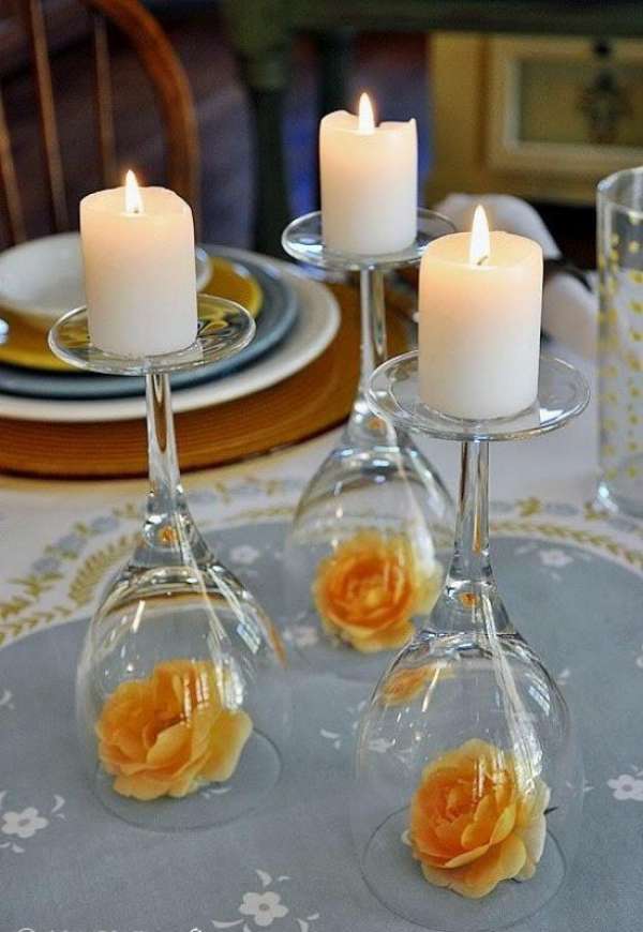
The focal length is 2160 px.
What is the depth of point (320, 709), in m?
0.907
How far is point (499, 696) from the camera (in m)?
0.798
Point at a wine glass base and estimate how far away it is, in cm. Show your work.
Pixel: (440, 425)
Opposite edges: (370, 402), (586, 404)
Apparent size = √((586 - 370)² + (404 - 402)²) = 216 px
Physical size ≈ 7.4 cm
Distance from the camera = focal length · physical size / apparent size = 2160 · 7.4 / 216 = 74.0 cm
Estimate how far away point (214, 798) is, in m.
0.849
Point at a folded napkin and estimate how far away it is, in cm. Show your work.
Pixel: (559, 273)
Opposite edges: (478, 194), (596, 342)
Apparent size = √((596 - 478)² + (342 - 194)²) = 189 px
Physical size ≈ 9.9 cm
Distance from the camera = focal length · physical size / apparent size = 2160 · 9.9 / 189 = 113.1 cm
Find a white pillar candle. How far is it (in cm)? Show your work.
Pixel: (481, 324)
Opposite edges: (477, 418), (483, 212)
Apparent size = √((483 - 477)² + (418 - 212)²) = 206 px
Physical size ≈ 6.9 cm
Distance from the camera = focal length · physical size / apparent size = 2160 · 6.9 / 206 = 72.3 cm
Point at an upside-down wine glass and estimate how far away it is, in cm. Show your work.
Pixel: (178, 630)
Opposite edges: (187, 827), (199, 296)
Apparent size = √((199 - 187)² + (827 - 296)²) = 531 px
Physical size ≈ 21.0 cm
Distance from the camera = focal length · physical size / apparent size = 2160 · 21.0 / 531 = 85.4 cm
